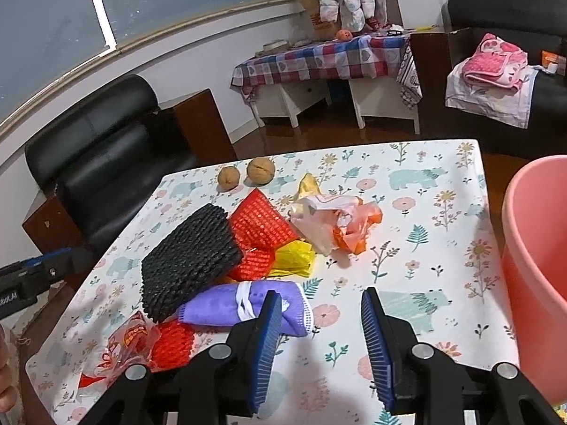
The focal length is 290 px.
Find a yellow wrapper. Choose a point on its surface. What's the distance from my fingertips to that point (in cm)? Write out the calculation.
Where the fingertips would meet: at (322, 302), depth ≈ 12.9 cm
Yellow wrapper: at (294, 257), depth ≈ 24.1 cm
Ahead = object depth - fingertip depth = 24.1 - 12.9 = 11.2 cm
Right of the fingertips ≈ -2.3 cm
Down from the fingertips ≈ -0.7 cm
Distance = sqrt(ahead^2 + right^2 + down^2) = sqrt(11.2^2 + (-2.3)^2 + (-0.7)^2) = 11.5 cm
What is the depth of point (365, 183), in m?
0.33
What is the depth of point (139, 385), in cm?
5.8
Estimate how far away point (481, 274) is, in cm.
19.2
